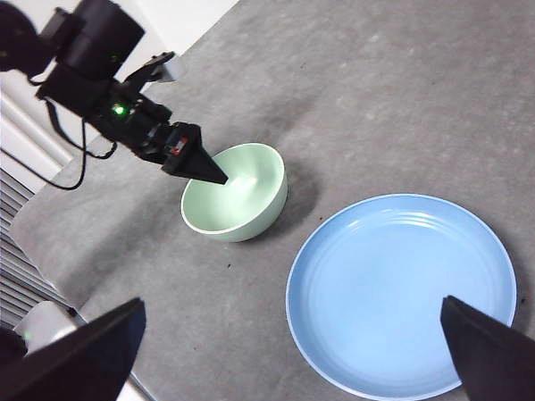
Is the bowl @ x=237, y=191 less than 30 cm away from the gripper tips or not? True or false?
false
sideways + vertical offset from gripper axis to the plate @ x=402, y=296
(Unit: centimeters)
right 10.0 cm, then down 13.2 cm
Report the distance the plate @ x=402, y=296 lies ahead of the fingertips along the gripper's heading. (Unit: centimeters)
roughly 21.2 cm
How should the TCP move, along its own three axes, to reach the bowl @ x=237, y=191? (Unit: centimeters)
left 7.4 cm, then down 9.5 cm, then forward 40.6 cm
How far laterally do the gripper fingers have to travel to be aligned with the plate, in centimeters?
right 10.0 cm
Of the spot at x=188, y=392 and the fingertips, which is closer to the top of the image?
the fingertips
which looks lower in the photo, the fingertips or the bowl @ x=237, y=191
the fingertips
